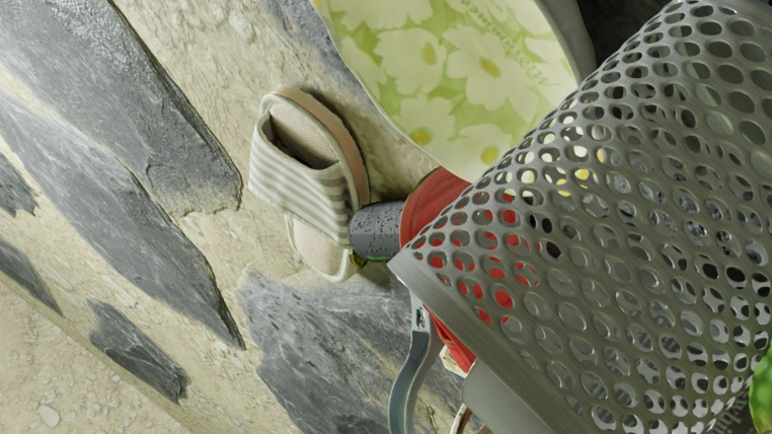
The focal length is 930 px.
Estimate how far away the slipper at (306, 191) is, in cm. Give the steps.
Edges: (254, 127), (359, 267)
Actual span parallel to the image plane: about 16.2 cm
Apparent span = sqrt((359 - 254)^2 + (267 - 127)^2) = 175 px
Distance from the camera = focal length * actual span / apparent span = 930 * 16.2 / 175 = 86.1 cm
